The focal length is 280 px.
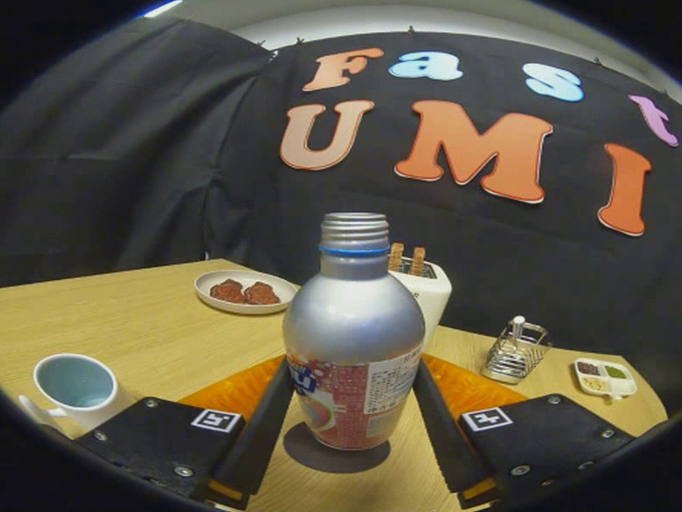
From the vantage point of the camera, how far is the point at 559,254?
0.52 metres

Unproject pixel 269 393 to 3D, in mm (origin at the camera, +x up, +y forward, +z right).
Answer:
(-64, 101, -30)

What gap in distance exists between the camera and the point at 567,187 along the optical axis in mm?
496

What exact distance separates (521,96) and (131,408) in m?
0.87

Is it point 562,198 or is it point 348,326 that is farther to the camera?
point 562,198

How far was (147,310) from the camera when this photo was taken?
0.38 m

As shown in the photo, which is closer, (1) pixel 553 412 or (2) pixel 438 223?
(1) pixel 553 412

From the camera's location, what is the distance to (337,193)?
75.6 cm

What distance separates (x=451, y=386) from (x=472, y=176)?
2.036 ft

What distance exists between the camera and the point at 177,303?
0.45m

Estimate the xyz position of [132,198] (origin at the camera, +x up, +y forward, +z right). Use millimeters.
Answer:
(181, 597, -561)

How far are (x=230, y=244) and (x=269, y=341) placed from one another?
57.8 centimetres

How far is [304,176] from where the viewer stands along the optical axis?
79.5 cm

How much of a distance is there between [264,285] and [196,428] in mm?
550

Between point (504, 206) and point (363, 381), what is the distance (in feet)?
2.06

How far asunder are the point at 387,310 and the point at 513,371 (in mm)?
385

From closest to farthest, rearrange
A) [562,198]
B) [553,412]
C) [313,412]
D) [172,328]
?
1. [553,412]
2. [313,412]
3. [172,328]
4. [562,198]

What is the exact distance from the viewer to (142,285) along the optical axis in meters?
0.47

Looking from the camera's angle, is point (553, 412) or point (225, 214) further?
point (225, 214)

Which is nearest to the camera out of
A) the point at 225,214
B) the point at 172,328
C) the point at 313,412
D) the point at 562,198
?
the point at 313,412

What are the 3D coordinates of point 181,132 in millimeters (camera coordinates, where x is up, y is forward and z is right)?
(421, 669, -473)

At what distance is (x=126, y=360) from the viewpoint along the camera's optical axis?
243 millimetres

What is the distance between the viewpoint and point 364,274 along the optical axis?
4.26 inches
